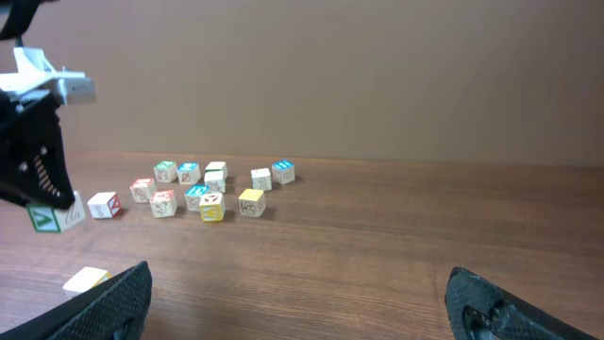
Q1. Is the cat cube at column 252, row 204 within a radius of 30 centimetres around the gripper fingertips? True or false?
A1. false

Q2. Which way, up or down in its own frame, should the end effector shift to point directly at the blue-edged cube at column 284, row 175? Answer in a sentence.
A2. Shift down.

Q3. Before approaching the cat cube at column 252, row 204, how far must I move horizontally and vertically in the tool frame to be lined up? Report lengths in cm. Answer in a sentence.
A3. You'd move 7.0 centimetres left and 16.1 centimetres down.

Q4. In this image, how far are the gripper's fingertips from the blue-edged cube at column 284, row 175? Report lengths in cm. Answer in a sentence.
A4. The gap is 44.4 centimetres.

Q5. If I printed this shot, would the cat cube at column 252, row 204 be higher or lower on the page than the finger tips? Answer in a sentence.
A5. The cat cube at column 252, row 204 is higher in the shot.

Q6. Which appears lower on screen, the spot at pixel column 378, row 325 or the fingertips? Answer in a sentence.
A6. In the camera image, the spot at pixel column 378, row 325 appears lower than the fingertips.

